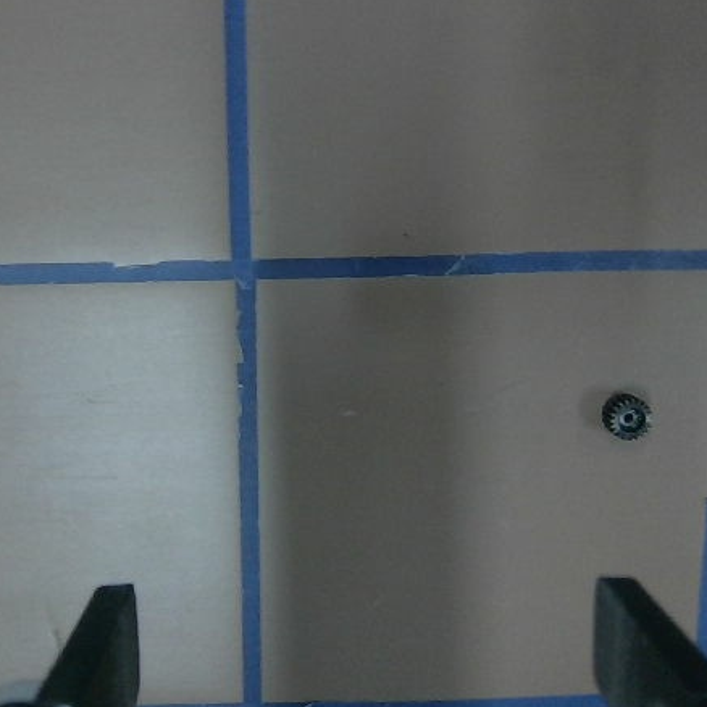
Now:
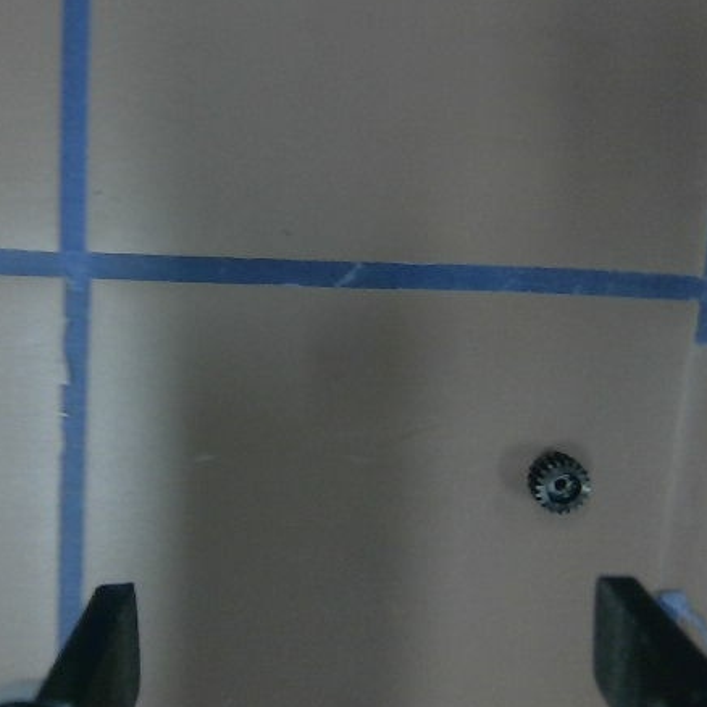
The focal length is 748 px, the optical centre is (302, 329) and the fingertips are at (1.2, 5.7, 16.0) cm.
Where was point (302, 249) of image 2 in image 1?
[419, 247]
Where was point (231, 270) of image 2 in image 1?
[364, 267]
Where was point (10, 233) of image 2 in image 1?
[193, 247]
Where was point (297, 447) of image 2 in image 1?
[420, 402]
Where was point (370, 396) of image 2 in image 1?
[476, 358]
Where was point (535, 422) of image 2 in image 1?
[605, 371]
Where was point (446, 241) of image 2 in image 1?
[529, 235]
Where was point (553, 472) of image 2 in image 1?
[623, 408]
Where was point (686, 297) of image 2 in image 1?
out of view
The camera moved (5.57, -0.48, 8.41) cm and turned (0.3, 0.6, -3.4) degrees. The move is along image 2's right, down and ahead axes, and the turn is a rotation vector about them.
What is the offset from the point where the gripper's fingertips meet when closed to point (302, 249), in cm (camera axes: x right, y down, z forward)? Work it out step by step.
In image 1: (419, 247)
Lens distortion: small
Corrected for the turn = (419, 247) rotated by (-0.3, -0.6, 3.4) degrees = (415, 258)
Shift in x = 415 − 302 = 113 px
Pixels from centre = 415 − 302 = 113 px
Depth = (focal length × move right − pixels from centre × move ahead) / shift = (748 × 5.57 − 113 × 8.41) / 113 = (4166.36 − 950.33) / 113 = 3216.03 / 113 = 28.5 cm
Right of the camera = (x − centre x) × depth / focal length = (302 − 302) × 28.5 / 748 = 0.0 cm
Down from the camera = (y − centre y) × depth / focal length = (249 − 329) × 28.5 / 748 = -3.0 cm
From the fingertips = (right, down, depth) − fingertips = (0.0, -3.0, 28.5) − (1.2, 5.7, 16.0) = (-1.2, -8.7, 12.5) cm
Between the fingers? no
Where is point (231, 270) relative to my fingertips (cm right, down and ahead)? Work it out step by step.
In image 1: (364, 267)
Lens distortion: small
Corrected for the turn = (364, 267) rotated by (-0.3, -0.6, 3.4) degrees = (360, 275)
Shift in x = 360 − 231 = 129 px
Pixels from centre = 360 − 302 = 58 px
Depth = (focal length × move right − pixels from centre × move ahead) / shift = (748 × 5.57 − 58 × 8.41) / 129 = (4166.36 − 487.78) / 129 = 3678.58 / 129 = 28.5 cm
Right of the camera = (x − centre x) × depth / focal length = (231 − 302) × 28.5 / 748 = -2.7 cm
Down from the camera = (y − centre y) × depth / focal length = (270 − 329) × 28.5 / 748 = -2.2 cm
From the fingertips = (right, down, depth) − fingertips = (-2.7, -2.2, 28.5) − (1.2, 5.7, 16.0) = (-3.9, -7.9, 12.5) cm
Between the fingers? no
